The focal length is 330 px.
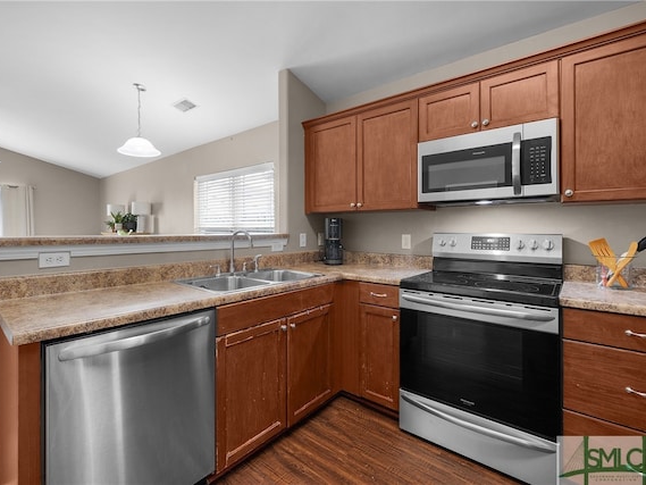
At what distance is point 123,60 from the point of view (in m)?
2.81

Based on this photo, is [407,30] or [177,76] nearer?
[407,30]

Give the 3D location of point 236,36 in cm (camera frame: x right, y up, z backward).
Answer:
(-63, 149, -238)

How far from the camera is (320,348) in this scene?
2147 millimetres

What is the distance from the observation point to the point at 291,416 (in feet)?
6.23

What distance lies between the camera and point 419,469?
1680 mm

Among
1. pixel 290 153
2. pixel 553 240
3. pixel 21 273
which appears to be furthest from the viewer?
pixel 290 153

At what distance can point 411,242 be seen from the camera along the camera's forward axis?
8.77 ft

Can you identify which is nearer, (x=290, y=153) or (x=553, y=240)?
(x=553, y=240)

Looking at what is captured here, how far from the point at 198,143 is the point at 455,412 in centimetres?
480

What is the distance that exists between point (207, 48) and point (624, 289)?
10.2ft

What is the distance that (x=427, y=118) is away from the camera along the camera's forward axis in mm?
2254

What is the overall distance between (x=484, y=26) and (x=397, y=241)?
1.54m

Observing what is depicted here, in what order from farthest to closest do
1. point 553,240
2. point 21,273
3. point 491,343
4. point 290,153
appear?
point 290,153
point 553,240
point 491,343
point 21,273

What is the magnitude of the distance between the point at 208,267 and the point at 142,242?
17.9 inches

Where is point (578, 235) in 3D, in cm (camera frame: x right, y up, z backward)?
(152, 4, -203)

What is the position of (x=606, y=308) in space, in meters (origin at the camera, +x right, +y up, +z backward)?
(1.18, -0.27, -1.43)

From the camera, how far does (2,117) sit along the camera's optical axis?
469 cm

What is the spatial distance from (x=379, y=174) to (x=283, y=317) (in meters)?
1.30

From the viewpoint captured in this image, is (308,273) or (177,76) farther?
(177,76)

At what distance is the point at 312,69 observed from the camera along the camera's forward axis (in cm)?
271

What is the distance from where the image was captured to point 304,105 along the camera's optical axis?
2.93m

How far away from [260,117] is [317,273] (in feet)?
7.95
